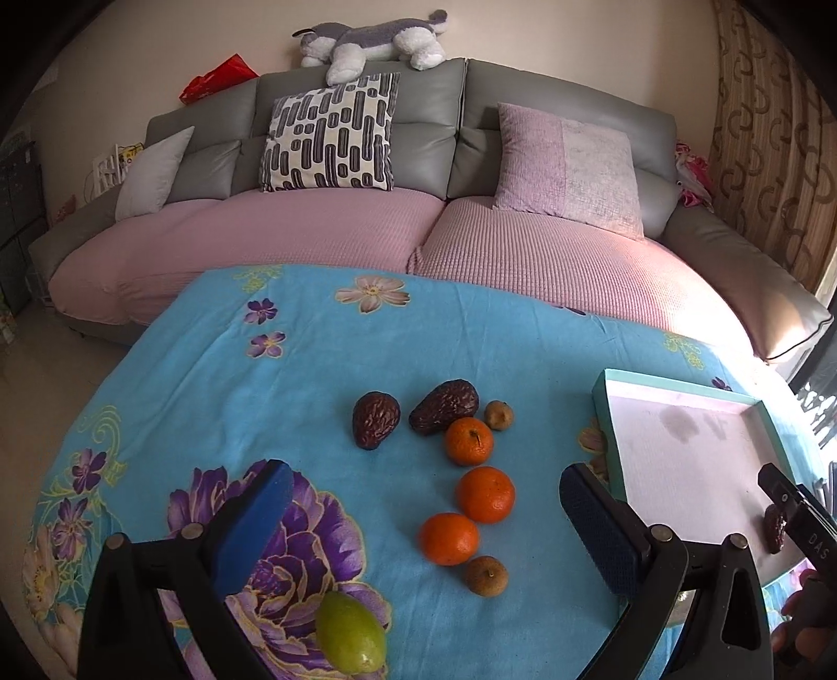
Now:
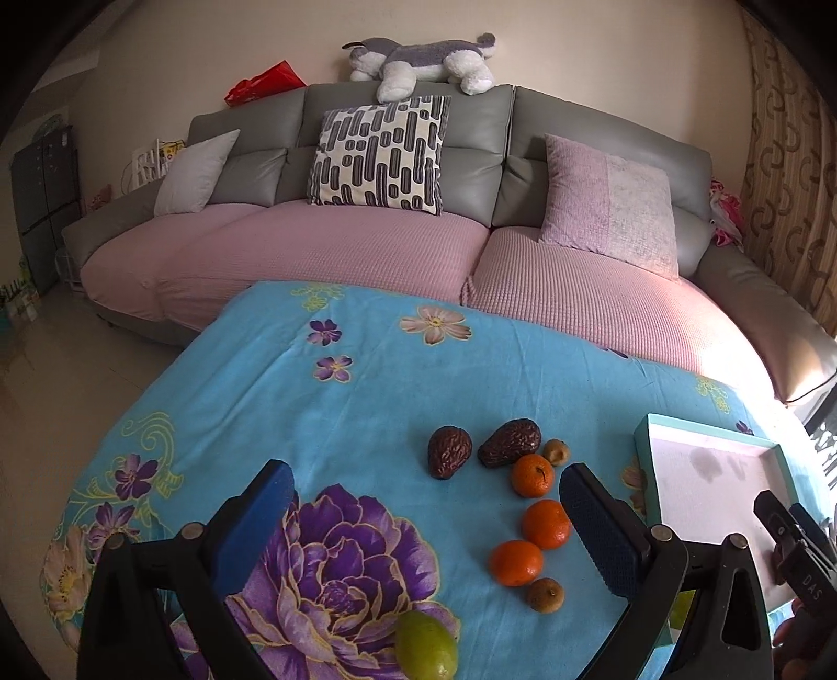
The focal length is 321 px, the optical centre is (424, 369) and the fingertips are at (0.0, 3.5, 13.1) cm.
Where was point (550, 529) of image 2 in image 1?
[486, 500]
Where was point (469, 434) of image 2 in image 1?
[396, 399]
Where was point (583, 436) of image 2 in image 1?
[531, 397]
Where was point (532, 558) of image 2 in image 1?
[466, 534]
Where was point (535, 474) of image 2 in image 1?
[469, 438]
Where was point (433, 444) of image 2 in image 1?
[357, 412]
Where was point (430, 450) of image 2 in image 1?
[354, 418]
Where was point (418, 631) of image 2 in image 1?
[334, 615]
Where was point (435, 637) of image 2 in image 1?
[354, 622]
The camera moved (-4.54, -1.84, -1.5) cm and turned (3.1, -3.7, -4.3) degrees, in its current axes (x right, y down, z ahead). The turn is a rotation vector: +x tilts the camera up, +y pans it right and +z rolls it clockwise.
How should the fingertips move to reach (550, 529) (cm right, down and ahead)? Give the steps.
In image 1: (486, 500)
Lens distortion: too large to triangulate
Depth by eye: about 19.3 cm
Right of the camera: about 8.8 cm
Down from the camera: about 11.3 cm
Offset = (right, down, depth) - fingertips = (8.8, 11.3, 19.3) - (0.0, 3.5, 13.1) = (8.8, 7.8, 6.2) cm
Would the fingertips close on that exact spot? no
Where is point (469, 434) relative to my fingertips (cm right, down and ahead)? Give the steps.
In image 1: (396, 399)
Lens distortion: small
With the camera's turn undone = (396, 399) rotated by (-3.1, 3.7, 4.3) degrees = (414, 415)
Shift in x = 414 - 469 = -55 px
Pixels from centre = 414 - 424 = -10 px
Depth = (focal length * move right - pixels from centre * move ahead) / shift = (321 * (-4.54) - (-10) * (-1.5)) / (-55) = (-1457.34 - 15) / (-55) = -1472.34 / (-55) = 26.8 cm
Right of the camera: about 3.9 cm
Down from the camera: about 5.6 cm
Offset = (right, down, depth) - fingertips = (3.9, 5.6, 26.8) - (0.0, 3.5, 13.1) = (3.9, 2.1, 13.7) cm
Would the fingertips close on that exact spot? no
